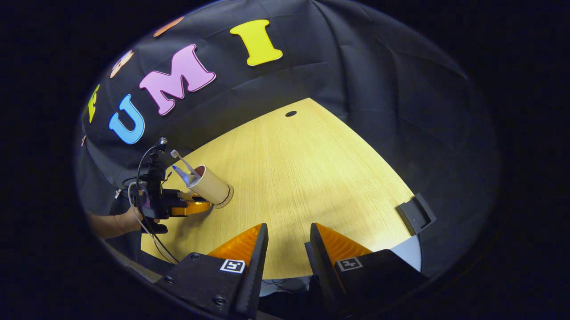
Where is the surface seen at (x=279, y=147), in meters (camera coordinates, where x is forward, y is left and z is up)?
(0.468, 0.018, 0.061)

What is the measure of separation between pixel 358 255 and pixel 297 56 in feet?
2.54

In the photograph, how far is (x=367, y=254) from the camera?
6.6 cm

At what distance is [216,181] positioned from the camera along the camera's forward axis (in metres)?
0.35

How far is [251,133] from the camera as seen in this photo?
2.066ft

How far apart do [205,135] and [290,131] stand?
532 mm

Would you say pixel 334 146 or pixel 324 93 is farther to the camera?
pixel 324 93

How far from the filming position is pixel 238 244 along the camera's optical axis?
99 millimetres

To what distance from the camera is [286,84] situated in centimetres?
61.9

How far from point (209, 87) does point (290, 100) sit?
1.404 ft

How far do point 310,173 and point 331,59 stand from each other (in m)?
0.66

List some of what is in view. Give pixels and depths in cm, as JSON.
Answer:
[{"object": "coaster", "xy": [226, 200], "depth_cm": 36.8}, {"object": "cup", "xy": [211, 186], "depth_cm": 33.1}]

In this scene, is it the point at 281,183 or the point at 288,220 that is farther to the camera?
the point at 281,183

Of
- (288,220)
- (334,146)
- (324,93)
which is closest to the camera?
(288,220)

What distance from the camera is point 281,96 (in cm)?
67.2

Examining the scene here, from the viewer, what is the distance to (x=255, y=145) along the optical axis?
0.53 meters

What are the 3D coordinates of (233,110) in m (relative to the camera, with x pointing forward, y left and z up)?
(0.667, 0.270, 0.316)

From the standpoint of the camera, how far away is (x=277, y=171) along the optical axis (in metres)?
0.39
